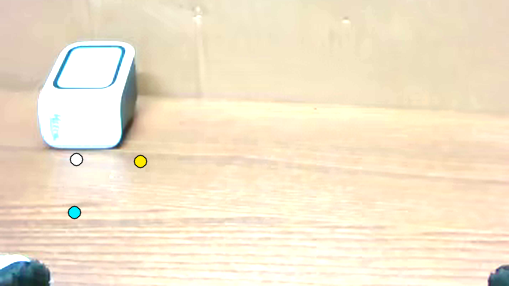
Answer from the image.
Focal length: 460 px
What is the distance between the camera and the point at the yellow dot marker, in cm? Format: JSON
{"estimate_cm": 49.6}
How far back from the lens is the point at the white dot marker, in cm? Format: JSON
{"estimate_cm": 50.2}
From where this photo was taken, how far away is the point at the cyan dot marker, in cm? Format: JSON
{"estimate_cm": 42.1}
